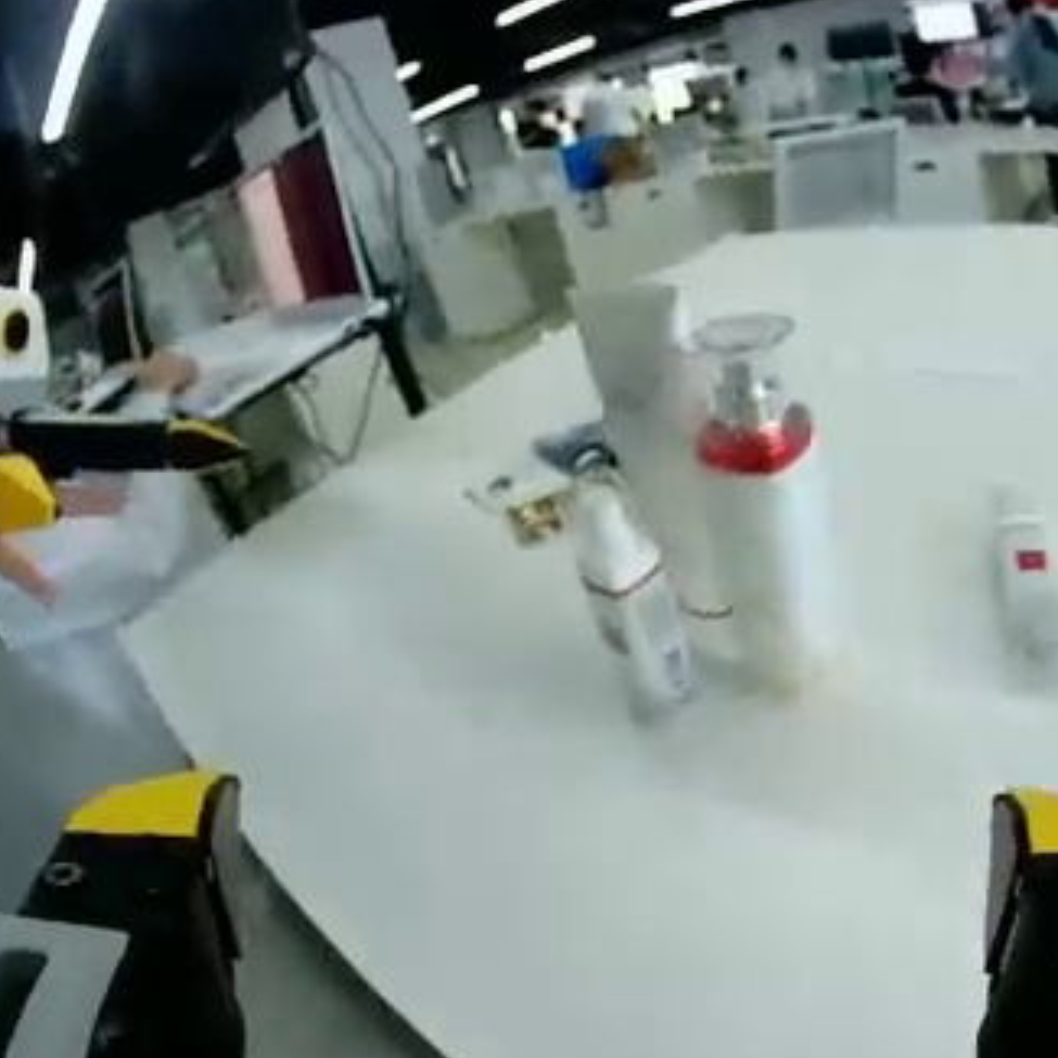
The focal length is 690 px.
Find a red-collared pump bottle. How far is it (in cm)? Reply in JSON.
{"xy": [756, 447], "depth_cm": 24.5}
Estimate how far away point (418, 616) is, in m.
0.439
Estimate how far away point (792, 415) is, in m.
0.253
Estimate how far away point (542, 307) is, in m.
4.153
